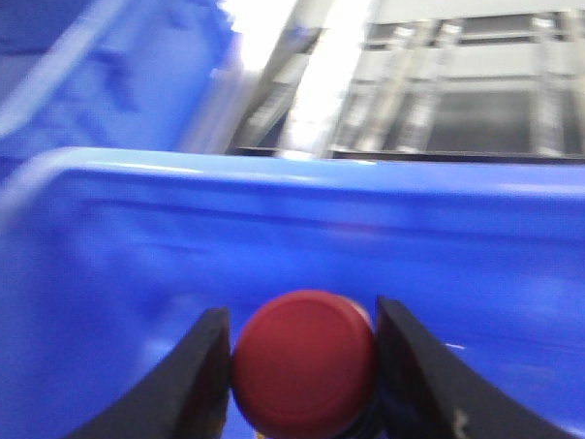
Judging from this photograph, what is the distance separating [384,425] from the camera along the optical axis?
0.112 meters

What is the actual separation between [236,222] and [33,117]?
17.2 cm

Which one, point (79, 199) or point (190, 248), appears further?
point (190, 248)

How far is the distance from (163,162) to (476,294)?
0.591ft

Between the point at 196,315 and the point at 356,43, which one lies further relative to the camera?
the point at 356,43

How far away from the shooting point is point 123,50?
382 mm

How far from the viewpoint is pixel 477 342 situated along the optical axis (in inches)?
12.13

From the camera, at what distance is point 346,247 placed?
0.825 ft

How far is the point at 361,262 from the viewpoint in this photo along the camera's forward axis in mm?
261

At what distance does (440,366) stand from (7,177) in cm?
32.2

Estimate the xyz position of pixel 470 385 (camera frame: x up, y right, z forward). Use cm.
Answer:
(-2.7, 2.9, 7.8)

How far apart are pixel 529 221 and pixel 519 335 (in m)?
0.125

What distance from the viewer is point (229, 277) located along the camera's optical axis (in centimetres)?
33.2

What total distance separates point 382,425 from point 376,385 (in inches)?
0.73

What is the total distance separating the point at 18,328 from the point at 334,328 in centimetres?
22.3

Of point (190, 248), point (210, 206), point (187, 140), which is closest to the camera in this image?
point (210, 206)

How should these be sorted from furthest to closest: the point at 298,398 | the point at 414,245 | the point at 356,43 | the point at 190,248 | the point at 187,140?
1. the point at 356,43
2. the point at 187,140
3. the point at 190,248
4. the point at 414,245
5. the point at 298,398

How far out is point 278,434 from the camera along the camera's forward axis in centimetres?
9.7

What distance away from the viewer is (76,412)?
0.305 metres

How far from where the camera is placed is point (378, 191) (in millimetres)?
205

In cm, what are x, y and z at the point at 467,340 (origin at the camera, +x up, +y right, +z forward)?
(-7.8, 11.2, 31.0)

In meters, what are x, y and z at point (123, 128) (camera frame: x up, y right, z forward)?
(0.078, -0.144, 0.407)

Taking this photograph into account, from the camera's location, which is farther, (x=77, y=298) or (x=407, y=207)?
(x=77, y=298)
